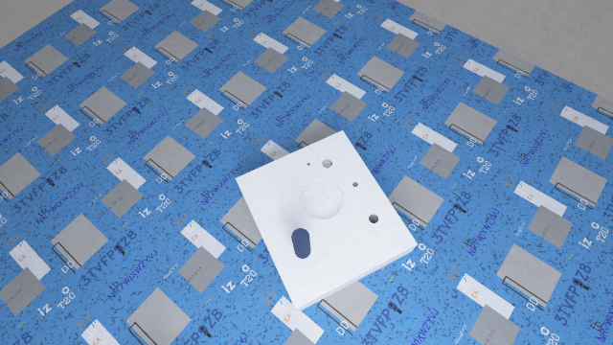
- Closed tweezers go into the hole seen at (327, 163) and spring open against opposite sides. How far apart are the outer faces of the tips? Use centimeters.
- roughly 1.3 cm
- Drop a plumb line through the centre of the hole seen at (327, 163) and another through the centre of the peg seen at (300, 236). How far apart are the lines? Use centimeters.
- roughly 11.5 cm
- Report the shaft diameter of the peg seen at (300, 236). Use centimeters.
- roughly 1.8 cm
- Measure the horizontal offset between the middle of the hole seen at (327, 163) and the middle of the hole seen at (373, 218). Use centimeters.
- roughly 9.1 cm
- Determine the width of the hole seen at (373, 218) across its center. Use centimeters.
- roughly 1.1 cm
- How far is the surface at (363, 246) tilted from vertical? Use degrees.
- roughly 90°
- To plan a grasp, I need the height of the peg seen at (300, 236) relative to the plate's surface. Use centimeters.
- roughly 5.1 cm
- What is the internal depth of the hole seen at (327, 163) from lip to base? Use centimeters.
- roughly 1.2 cm
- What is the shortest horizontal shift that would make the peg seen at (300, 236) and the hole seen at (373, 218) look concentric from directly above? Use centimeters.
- roughly 9.1 cm
